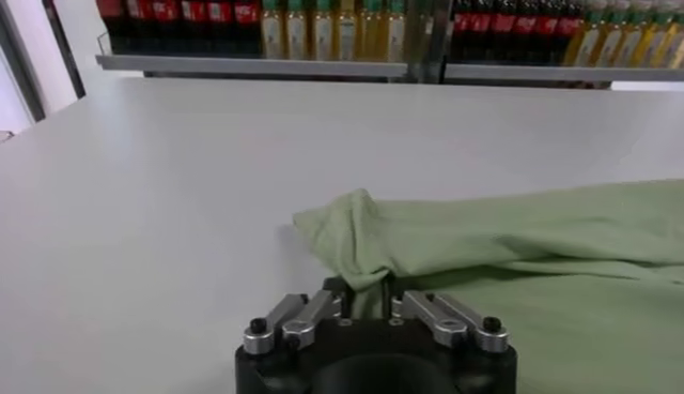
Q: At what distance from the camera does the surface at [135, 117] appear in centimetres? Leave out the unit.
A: 46.1
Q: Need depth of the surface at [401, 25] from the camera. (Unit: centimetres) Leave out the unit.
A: 101.5
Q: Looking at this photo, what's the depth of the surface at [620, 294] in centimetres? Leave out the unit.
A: 25.0
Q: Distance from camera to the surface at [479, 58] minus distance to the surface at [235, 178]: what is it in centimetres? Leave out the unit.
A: 74.5
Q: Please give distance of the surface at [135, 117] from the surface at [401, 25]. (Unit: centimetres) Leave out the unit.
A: 81.4
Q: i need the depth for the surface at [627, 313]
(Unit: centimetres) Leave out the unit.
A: 24.9
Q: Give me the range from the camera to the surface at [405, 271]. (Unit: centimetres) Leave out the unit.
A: 25.8
